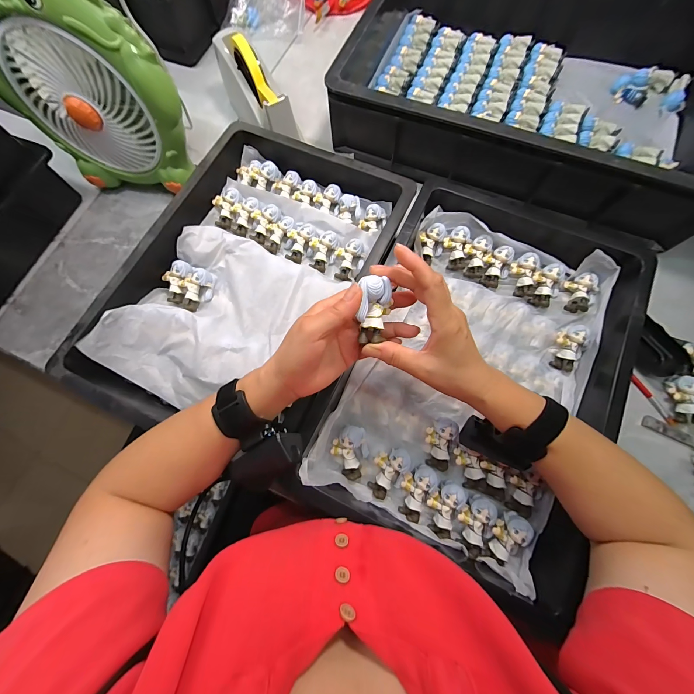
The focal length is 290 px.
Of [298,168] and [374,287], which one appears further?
[298,168]

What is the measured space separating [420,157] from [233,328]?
0.413 m

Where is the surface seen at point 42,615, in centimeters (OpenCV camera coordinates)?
(-19.2, 17.0, 18.5)

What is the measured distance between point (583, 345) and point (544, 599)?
0.305 m

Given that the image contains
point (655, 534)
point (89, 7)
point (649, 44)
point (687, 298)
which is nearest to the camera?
point (655, 534)

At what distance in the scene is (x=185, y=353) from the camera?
0.388 metres

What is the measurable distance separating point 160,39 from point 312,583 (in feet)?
2.956

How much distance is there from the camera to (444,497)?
0.341 meters

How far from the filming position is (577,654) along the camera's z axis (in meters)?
0.198

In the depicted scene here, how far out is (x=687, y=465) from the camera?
1.214 feet

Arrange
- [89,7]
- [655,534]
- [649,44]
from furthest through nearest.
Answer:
[649,44], [89,7], [655,534]

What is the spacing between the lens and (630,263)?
0.376 m

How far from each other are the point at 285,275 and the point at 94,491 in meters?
0.308

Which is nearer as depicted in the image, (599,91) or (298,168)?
(298,168)

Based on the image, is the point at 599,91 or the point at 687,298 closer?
the point at 687,298

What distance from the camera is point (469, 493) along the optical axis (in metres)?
0.357

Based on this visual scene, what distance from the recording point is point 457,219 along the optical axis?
1.410ft

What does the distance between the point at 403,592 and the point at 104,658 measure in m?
0.189

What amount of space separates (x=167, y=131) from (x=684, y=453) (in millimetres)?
822

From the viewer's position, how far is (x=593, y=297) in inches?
16.31

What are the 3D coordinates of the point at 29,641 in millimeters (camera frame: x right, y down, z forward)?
(-186, 172, 171)

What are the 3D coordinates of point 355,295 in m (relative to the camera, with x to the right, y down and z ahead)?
(0.007, -0.043, 0.245)

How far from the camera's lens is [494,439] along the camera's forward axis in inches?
11.58
